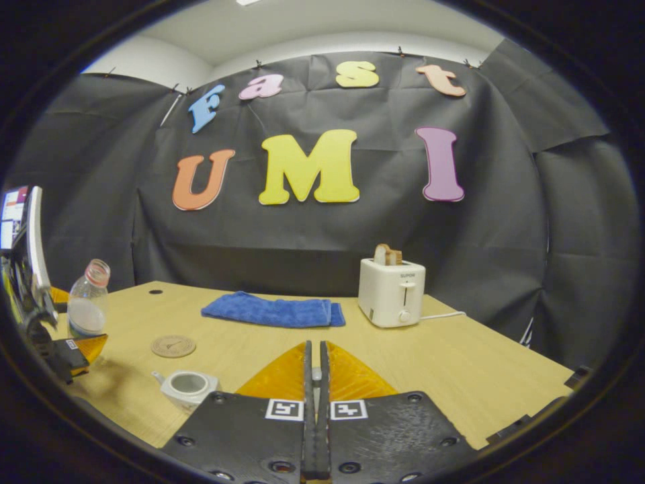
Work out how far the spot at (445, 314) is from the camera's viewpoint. 52.9 cm.
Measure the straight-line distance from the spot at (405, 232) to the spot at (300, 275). 39.6 cm.
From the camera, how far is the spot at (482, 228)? 61.1 cm.
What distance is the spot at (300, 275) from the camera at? 77.3 cm.
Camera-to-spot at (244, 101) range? 81.7 cm.
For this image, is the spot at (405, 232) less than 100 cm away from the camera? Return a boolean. True
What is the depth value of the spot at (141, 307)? 49.5 cm.
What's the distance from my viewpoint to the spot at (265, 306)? 57.3 cm.
